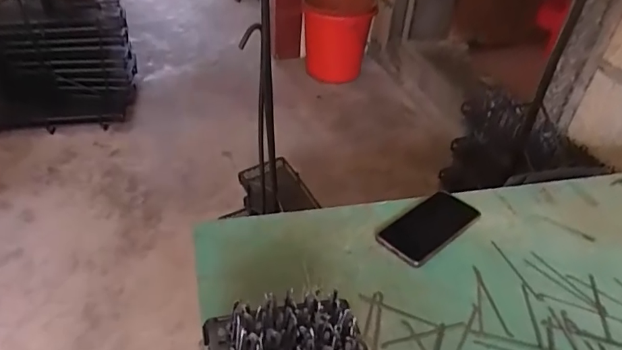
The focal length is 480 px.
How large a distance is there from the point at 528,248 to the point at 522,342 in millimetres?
174

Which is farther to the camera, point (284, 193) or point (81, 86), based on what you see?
point (81, 86)

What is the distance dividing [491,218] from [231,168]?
118.6 centimetres

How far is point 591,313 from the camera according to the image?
2.044 feet

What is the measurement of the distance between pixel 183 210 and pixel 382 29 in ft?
5.313

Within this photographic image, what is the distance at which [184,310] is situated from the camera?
4.147ft

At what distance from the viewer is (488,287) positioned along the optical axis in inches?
25.52

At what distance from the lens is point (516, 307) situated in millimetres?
617

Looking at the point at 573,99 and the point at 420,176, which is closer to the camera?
the point at 573,99

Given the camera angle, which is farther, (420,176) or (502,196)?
(420,176)

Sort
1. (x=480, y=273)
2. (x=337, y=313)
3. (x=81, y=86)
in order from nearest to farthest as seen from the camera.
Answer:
(x=337, y=313) < (x=480, y=273) < (x=81, y=86)

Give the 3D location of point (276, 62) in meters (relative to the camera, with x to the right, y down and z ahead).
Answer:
(-0.201, -0.629, 2.710)

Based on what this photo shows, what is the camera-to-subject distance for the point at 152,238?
1.515 m

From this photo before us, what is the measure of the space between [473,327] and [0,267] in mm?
1443

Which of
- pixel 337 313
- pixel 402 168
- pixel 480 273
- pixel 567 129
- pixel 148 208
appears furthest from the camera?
pixel 402 168

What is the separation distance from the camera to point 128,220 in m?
1.537

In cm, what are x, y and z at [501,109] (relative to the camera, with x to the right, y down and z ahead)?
(58.8, -20.1, 156.9)

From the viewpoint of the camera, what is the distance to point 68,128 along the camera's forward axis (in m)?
2.050

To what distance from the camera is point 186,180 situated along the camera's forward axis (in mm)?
1818

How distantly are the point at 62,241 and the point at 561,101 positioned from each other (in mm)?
1634

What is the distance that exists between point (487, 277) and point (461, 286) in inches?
1.90

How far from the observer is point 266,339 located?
15.97 inches

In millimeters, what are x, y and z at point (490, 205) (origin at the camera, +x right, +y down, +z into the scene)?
(277, 50, 771)
